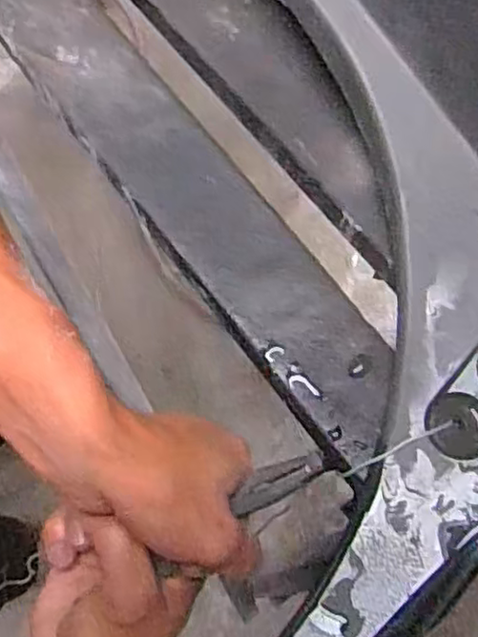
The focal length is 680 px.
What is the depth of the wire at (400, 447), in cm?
28.4
